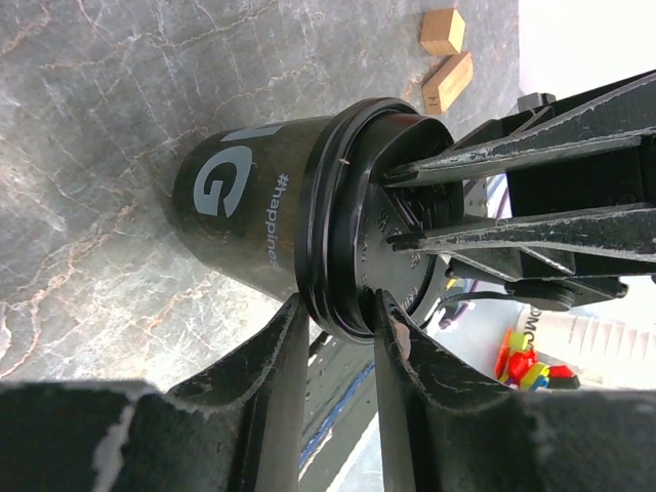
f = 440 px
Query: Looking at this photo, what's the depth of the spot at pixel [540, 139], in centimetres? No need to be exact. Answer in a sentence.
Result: The estimated depth of the spot at pixel [540, 139] from the camera is 13 centimetres.
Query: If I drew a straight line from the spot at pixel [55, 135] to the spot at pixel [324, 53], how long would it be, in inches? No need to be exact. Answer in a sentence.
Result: Taking depth into account, the spot at pixel [55, 135] and the spot at pixel [324, 53] are 6 inches apart.
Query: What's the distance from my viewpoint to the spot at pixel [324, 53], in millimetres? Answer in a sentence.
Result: The z-distance from the camera to the spot at pixel [324, 53] is 257 millimetres.
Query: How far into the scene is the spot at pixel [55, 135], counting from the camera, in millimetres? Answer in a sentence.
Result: The spot at pixel [55, 135] is at a depth of 155 millimetres.
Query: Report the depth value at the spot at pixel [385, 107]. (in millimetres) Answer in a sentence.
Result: The distance between the lens and the spot at pixel [385, 107] is 148 millimetres.
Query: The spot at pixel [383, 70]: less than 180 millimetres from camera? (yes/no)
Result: no
